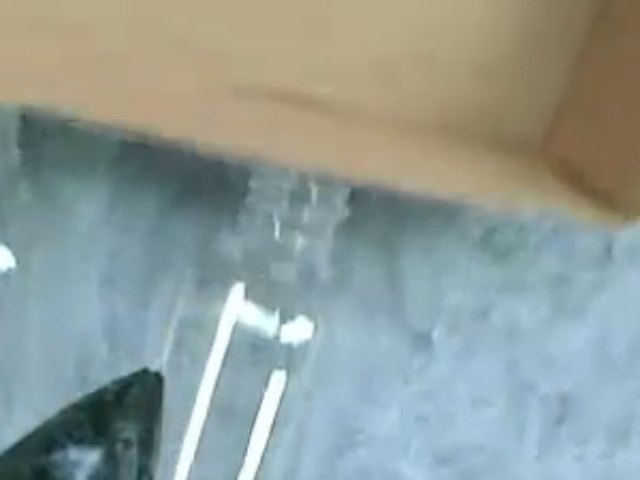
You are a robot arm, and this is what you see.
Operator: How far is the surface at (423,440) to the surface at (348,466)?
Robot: 0.018 m.
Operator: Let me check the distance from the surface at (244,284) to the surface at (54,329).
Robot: 0.043 m.
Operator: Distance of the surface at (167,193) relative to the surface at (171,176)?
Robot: 0.004 m.
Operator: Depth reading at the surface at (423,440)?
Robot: 0.216 m.
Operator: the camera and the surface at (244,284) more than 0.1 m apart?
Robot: Yes.
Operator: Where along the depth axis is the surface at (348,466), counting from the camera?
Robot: 0.217 m.
